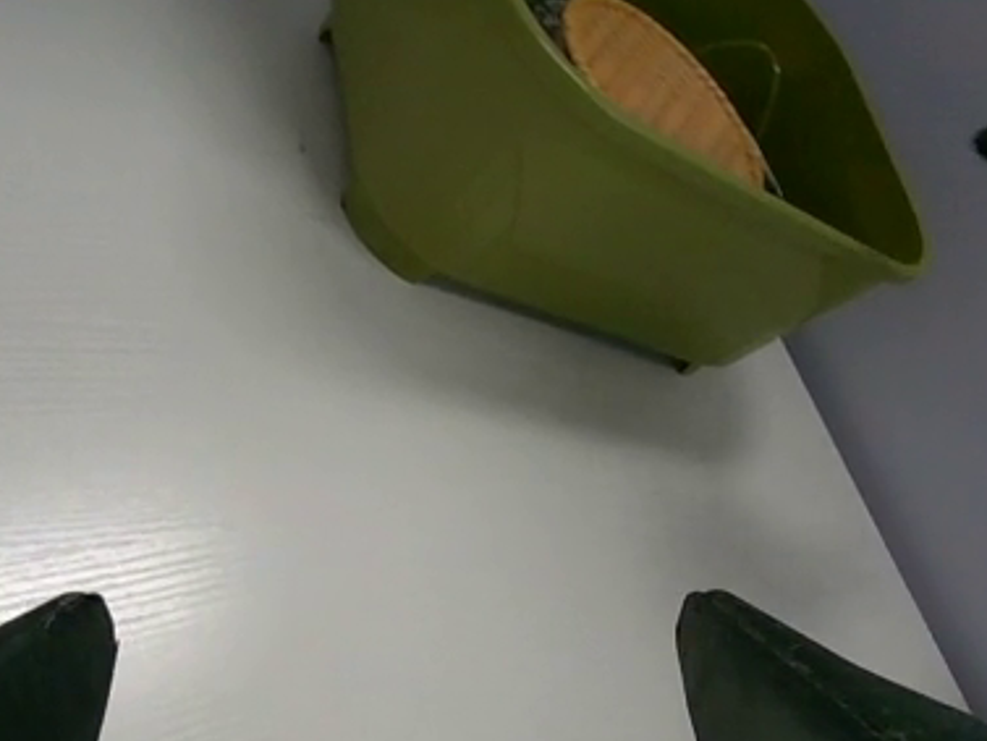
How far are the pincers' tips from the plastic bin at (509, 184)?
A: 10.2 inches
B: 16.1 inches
B

